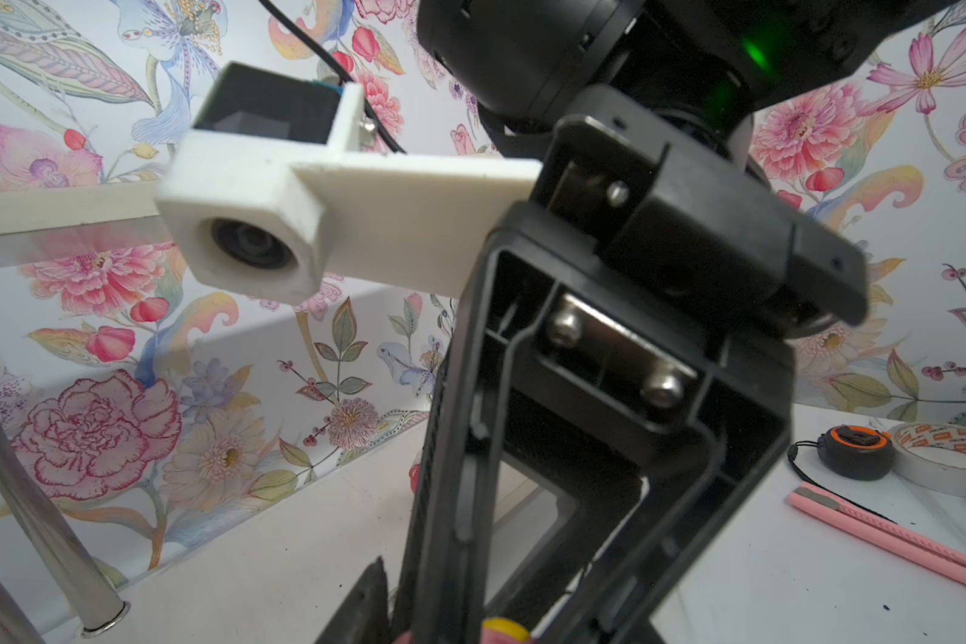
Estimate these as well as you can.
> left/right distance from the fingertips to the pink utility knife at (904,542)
right by 34.6 cm
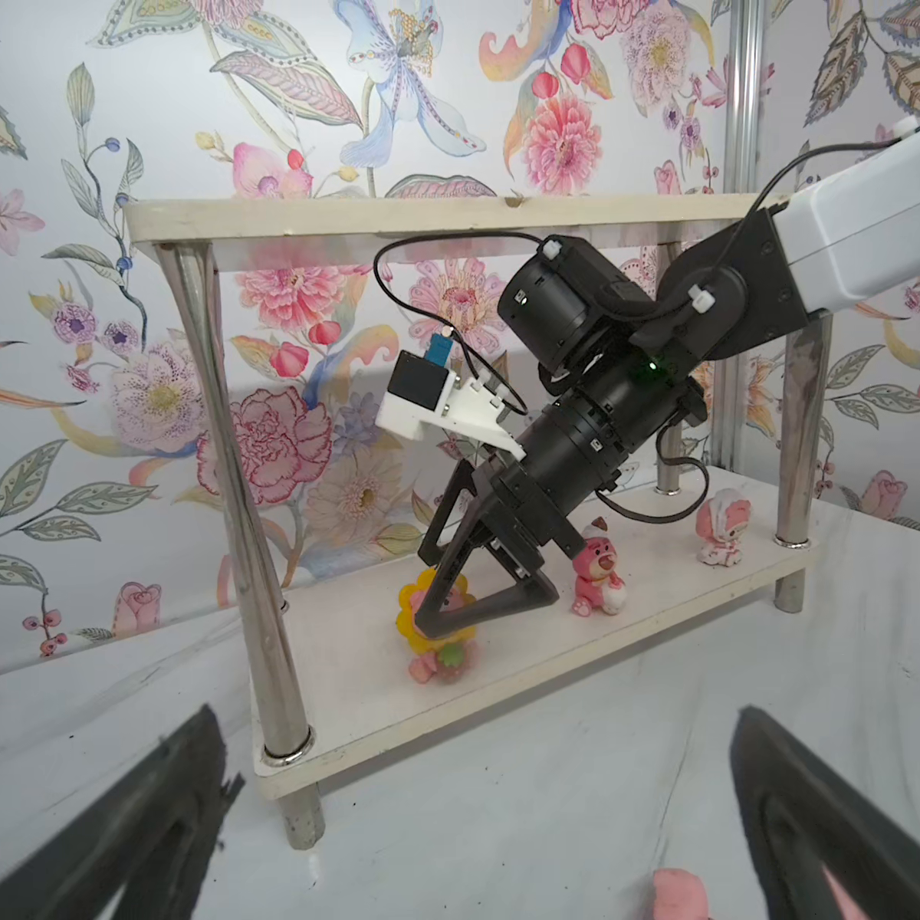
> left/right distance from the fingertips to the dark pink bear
right by 9.6 cm
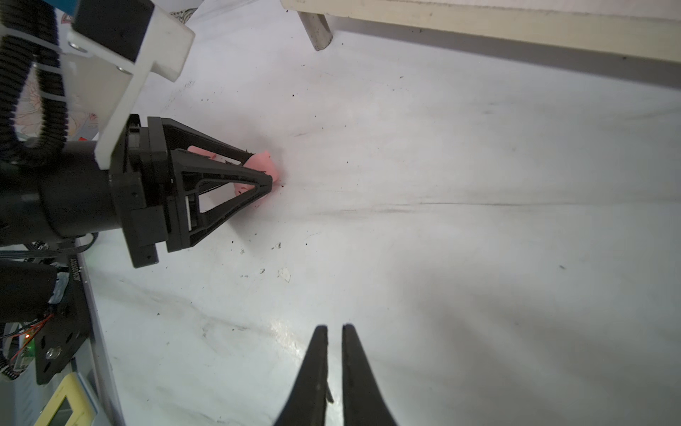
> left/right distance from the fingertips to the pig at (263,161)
left by 6.1 cm
